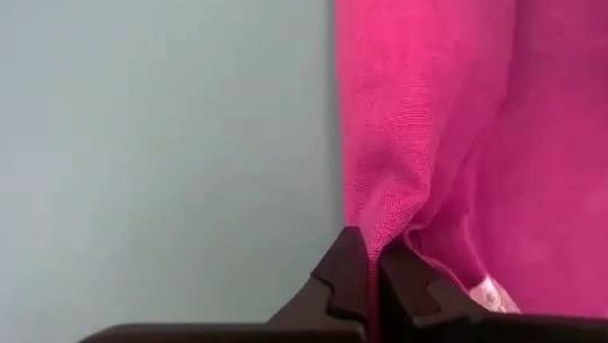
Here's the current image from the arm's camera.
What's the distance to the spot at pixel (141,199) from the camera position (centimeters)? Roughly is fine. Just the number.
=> 17
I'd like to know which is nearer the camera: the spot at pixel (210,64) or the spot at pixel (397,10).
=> spot at pixel (397,10)
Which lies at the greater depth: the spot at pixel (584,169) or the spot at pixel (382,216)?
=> spot at pixel (584,169)
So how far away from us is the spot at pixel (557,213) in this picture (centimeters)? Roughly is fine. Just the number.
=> 14
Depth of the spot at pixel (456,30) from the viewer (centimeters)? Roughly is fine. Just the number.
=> 14
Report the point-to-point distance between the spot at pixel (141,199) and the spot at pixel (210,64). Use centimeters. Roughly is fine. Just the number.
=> 7
